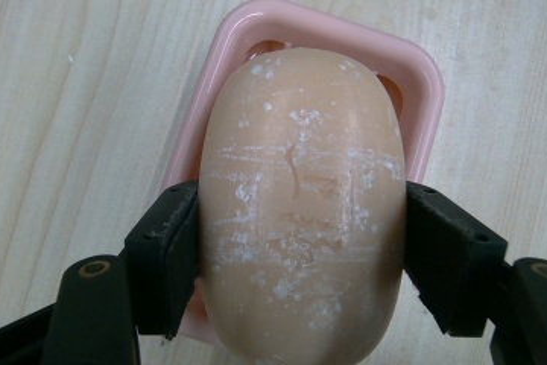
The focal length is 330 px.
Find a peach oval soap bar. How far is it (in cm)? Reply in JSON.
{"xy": [303, 178], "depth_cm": 7.3}
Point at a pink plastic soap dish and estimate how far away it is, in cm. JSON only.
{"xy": [268, 26], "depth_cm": 12.2}
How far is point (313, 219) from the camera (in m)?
0.07
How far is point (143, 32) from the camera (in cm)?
14.8
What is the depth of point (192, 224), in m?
0.08
